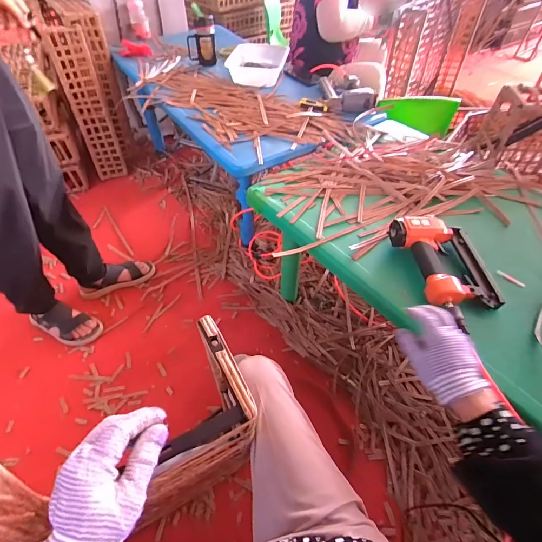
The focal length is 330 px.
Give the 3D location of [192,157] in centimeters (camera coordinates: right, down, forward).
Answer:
(-41.7, -60.0, 175.8)

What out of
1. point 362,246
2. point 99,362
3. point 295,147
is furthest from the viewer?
point 99,362

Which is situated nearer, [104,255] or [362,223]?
[362,223]

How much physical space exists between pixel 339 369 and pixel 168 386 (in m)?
0.520

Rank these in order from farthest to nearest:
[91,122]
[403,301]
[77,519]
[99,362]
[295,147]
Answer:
[91,122], [99,362], [295,147], [403,301], [77,519]

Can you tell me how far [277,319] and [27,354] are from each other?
2.651ft

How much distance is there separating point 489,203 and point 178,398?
0.964m

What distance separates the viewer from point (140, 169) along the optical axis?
1697 mm

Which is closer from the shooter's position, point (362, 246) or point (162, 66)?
point (362, 246)

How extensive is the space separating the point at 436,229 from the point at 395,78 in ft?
4.315

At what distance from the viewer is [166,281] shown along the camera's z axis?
4.121ft

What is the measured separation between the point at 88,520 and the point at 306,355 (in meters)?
0.841

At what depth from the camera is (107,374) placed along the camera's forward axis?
40.03 inches

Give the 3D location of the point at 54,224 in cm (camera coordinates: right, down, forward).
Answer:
(-62.8, -13.6, 96.2)

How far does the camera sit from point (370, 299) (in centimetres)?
66.0

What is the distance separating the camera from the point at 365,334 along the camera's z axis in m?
1.070

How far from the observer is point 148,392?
987 millimetres

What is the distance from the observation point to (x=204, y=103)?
1120 mm

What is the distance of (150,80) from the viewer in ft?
3.993

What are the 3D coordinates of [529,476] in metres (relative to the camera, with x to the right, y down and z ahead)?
(0.265, 0.210, 0.340)

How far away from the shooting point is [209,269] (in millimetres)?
1281

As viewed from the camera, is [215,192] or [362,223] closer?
[362,223]

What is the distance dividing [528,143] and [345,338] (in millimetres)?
778
